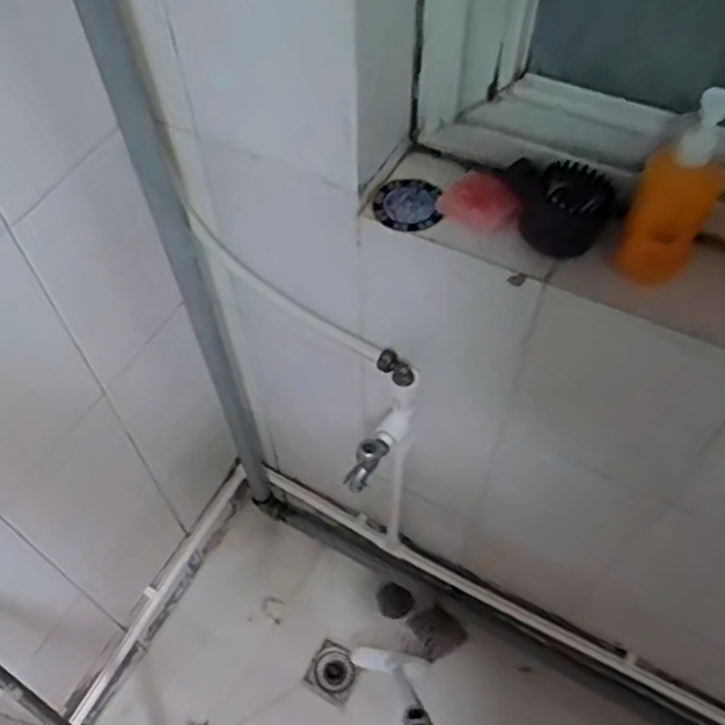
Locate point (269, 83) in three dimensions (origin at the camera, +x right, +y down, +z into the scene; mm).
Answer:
(-87, -258, 666)

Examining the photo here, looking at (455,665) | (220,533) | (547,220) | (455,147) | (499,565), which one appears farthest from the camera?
(220,533)

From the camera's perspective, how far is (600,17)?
655 millimetres

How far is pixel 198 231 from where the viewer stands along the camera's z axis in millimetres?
892

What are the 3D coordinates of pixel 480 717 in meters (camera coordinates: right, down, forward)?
(0.235, 0.712, 1.395)

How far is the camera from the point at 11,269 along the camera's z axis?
0.708 m

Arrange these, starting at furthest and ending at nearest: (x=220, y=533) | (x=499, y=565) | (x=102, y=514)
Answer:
(x=220, y=533) → (x=499, y=565) → (x=102, y=514)

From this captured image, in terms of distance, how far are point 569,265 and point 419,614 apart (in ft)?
3.390

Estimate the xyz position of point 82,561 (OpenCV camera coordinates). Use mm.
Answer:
(-443, 314, 1083)

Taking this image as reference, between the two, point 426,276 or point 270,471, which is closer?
point 426,276

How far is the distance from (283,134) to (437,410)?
1.367 ft

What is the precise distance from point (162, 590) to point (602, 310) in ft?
3.401

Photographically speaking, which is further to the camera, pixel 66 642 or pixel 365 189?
pixel 66 642

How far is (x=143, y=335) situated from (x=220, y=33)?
0.411 m

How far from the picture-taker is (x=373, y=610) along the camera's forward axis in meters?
1.469

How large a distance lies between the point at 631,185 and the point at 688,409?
230 millimetres

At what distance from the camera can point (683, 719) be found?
1247 mm

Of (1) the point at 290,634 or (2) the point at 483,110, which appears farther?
(1) the point at 290,634

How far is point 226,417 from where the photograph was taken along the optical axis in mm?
1176

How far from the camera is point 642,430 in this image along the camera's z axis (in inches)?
30.49

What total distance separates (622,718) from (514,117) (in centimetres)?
112.7

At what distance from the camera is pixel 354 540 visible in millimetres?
1386

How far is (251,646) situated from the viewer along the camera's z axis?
1420 millimetres
